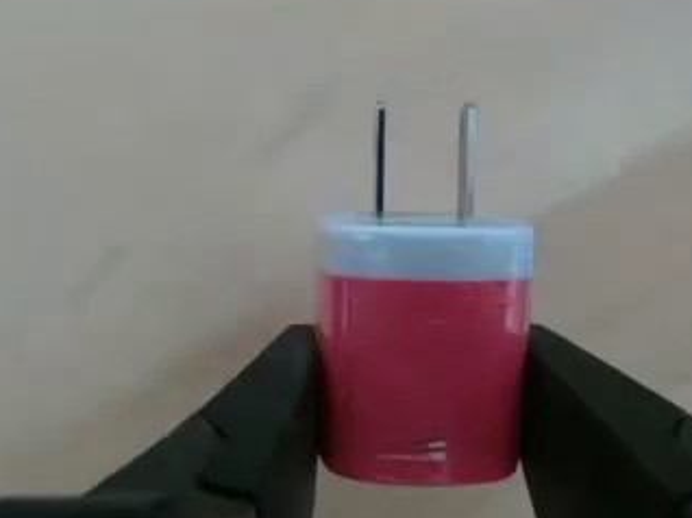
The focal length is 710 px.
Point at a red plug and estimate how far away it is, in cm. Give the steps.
Pixel: (423, 351)
Endpoints: (320, 294), (529, 294)
Size in the image = 529 − 320 = 209 px
Physical size ≈ 2.7 cm
Depth = focal length × physical size ÷ size in the image = 710 × 2.7 ÷ 209 = 9.2 cm
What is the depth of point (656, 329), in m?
0.150
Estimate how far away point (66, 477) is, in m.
0.125
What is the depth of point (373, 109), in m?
0.147
